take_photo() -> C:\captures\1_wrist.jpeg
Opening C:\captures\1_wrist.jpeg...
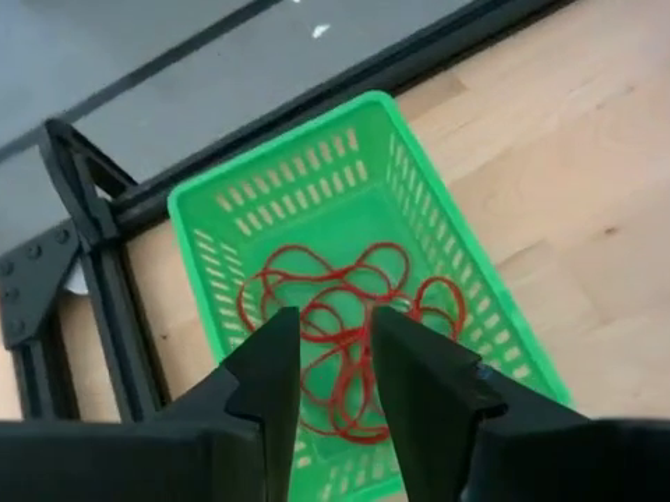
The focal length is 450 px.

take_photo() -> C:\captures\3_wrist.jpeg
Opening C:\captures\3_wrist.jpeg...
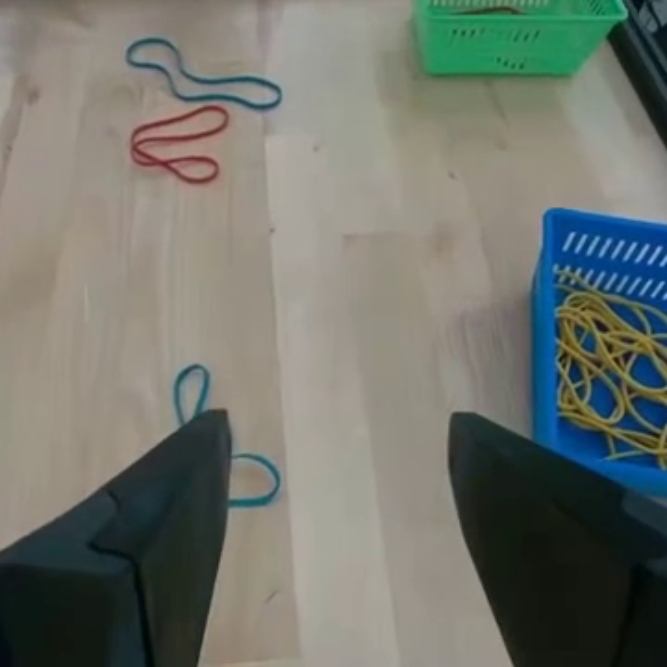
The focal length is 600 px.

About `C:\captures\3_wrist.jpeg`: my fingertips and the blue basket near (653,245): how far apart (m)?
0.317

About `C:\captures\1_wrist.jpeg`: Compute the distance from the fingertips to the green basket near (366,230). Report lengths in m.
0.135

